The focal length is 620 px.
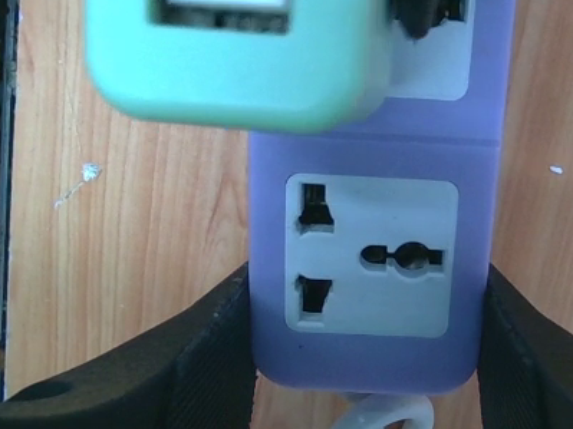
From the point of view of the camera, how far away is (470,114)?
0.366ft

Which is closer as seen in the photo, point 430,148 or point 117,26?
point 117,26

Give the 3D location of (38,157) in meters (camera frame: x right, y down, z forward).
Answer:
(-0.060, -0.014, 0.163)

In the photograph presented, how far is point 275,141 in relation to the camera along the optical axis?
0.119 metres

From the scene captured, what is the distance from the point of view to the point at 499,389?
0.106 m

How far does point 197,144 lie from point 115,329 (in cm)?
5.6

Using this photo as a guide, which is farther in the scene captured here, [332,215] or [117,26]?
[332,215]

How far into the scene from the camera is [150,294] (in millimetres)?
169

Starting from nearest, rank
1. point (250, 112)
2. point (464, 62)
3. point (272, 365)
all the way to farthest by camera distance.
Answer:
1. point (250, 112)
2. point (464, 62)
3. point (272, 365)

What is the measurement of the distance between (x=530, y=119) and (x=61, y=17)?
0.112 metres

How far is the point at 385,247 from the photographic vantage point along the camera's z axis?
124mm

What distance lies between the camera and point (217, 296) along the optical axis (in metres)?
0.123

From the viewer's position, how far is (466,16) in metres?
0.107

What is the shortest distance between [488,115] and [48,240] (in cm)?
11.6

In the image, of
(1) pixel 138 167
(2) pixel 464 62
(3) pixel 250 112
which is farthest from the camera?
(1) pixel 138 167

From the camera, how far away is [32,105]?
15.9 centimetres

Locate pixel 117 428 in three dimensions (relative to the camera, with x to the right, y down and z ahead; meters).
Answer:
(-0.018, 0.024, 0.073)

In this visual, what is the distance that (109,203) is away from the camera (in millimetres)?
163

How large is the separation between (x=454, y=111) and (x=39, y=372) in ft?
0.441

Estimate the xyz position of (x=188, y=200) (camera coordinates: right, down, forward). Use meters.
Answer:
(-0.023, -0.004, 0.160)

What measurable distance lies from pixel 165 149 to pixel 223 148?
0.046ft

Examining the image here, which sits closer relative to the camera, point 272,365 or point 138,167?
point 272,365

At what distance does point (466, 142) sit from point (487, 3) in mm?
26
